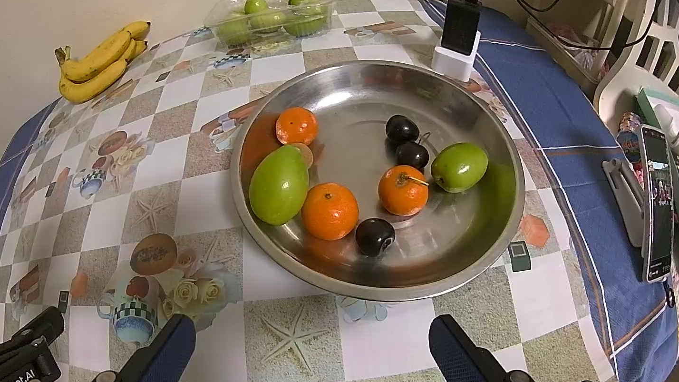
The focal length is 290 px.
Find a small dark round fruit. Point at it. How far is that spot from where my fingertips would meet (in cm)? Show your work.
Where the fingertips would meet: pixel (312, 315), depth ≈ 12.9 cm
Small dark round fruit: pixel (373, 235), depth ≈ 19.4 cm
Forward = object depth − fingertip depth = 19.4 − 12.9 = 6.5 cm
Right of the fingertips ≈ 4.2 cm
Down from the fingertips ≈ -3.6 cm
Straight-line distance = √(forward² + right² + down²) = √(6.5² + 4.2² + (-3.6)²) = 8.5 cm
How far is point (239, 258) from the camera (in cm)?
22.2
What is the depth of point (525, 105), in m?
0.254
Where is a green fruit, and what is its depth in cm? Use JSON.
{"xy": [460, 164], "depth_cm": 19.4}
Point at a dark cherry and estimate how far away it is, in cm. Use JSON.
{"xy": [410, 153], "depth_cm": 21.8}
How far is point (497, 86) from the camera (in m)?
0.270
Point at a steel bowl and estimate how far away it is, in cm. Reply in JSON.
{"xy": [447, 244], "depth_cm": 20.4}
